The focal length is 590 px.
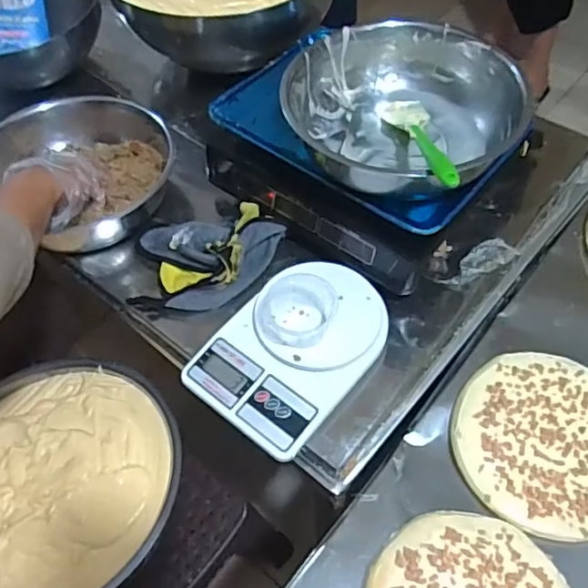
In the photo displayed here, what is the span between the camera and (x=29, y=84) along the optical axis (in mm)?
937

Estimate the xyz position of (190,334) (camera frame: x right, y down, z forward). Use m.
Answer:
(-0.118, 0.046, 0.676)

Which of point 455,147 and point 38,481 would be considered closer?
point 455,147

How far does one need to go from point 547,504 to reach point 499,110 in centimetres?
42.0

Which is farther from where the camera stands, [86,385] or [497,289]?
[86,385]

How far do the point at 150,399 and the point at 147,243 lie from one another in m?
0.267

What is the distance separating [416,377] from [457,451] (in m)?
0.090

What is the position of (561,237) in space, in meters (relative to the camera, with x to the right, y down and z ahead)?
(0.364, -0.078, 0.806)

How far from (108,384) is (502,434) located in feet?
1.893

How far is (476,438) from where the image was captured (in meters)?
0.638

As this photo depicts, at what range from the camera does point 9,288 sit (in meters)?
0.530

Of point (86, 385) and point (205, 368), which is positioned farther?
point (86, 385)

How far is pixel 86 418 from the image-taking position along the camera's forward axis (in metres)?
0.870

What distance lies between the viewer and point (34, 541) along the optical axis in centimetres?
77.9

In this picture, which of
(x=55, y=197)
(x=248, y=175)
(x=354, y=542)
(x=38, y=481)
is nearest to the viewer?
(x=354, y=542)

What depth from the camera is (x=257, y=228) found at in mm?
704

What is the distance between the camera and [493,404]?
0.657m

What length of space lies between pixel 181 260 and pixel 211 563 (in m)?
0.455

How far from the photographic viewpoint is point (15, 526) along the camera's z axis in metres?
0.792

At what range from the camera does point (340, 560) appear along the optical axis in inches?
22.88

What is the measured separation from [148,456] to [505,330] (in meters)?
0.514

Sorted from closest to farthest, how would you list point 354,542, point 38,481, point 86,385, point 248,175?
point 354,542
point 248,175
point 38,481
point 86,385

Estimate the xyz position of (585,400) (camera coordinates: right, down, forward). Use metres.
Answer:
(0.327, 0.120, 0.662)
